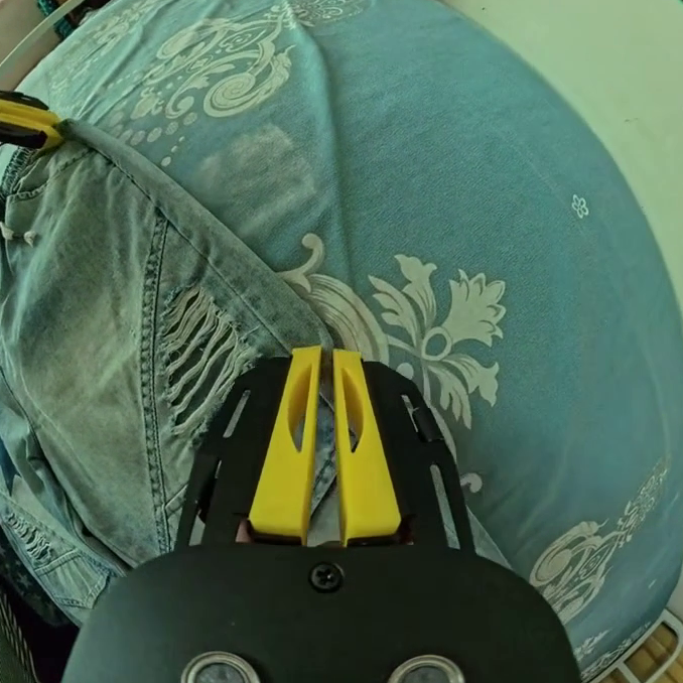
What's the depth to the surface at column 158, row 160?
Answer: 18.9 centimeters
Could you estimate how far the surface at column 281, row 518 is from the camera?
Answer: 5.6 centimeters
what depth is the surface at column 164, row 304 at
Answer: 17.8 centimeters
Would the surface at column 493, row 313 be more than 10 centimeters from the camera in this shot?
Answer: yes
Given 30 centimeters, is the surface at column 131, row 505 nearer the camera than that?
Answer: yes
